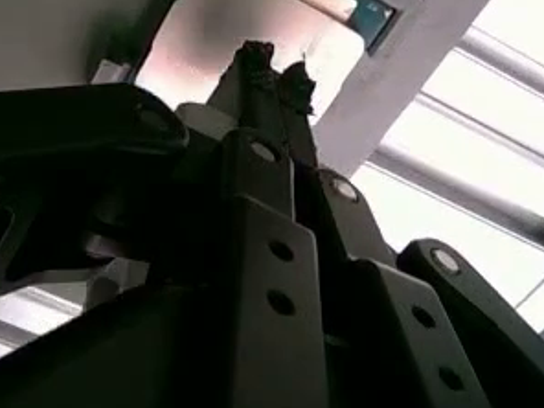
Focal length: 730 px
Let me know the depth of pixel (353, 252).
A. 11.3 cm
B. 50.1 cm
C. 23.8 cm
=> A. 11.3 cm
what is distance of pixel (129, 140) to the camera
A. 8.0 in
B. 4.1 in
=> B. 4.1 in
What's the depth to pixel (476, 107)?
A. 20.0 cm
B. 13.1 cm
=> A. 20.0 cm
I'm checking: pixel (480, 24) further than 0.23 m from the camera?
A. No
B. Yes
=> A. No
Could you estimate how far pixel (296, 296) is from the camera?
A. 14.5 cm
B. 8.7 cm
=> B. 8.7 cm
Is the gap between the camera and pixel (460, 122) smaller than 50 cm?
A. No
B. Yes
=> B. Yes
